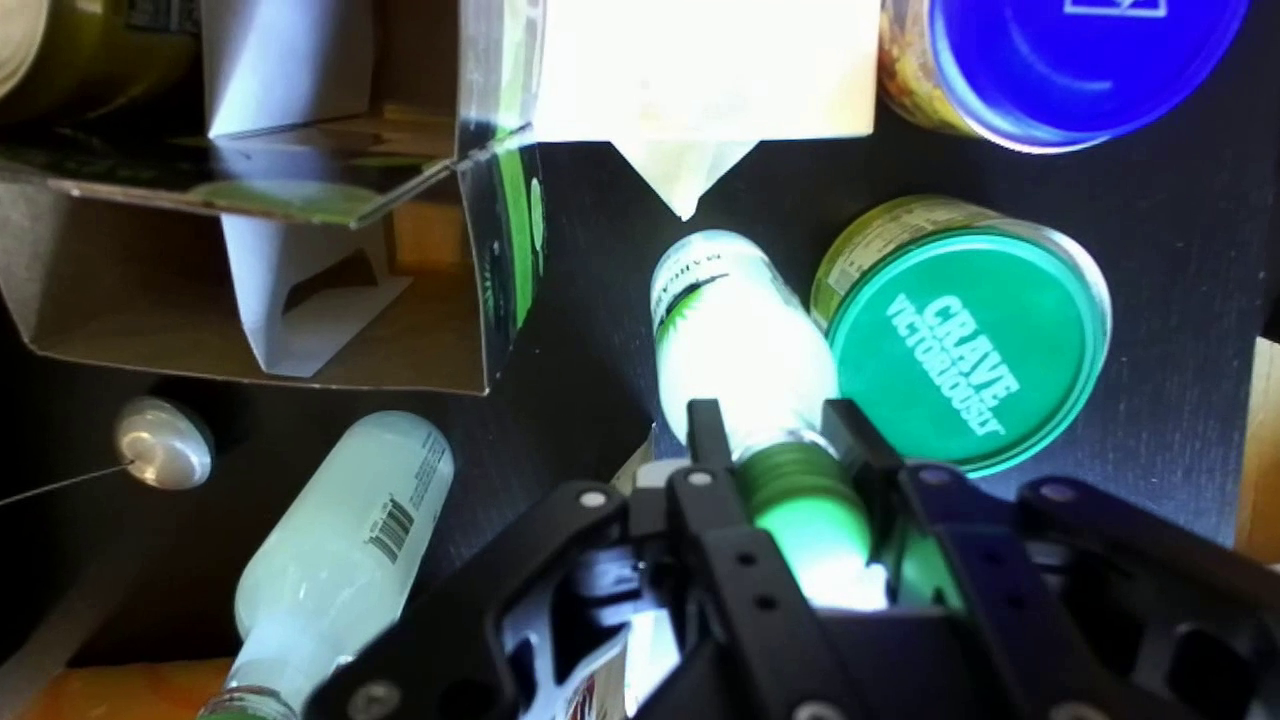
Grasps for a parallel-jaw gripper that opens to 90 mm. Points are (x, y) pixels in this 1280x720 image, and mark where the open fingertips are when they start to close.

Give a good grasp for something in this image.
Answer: [[119, 374], [245, 477]]

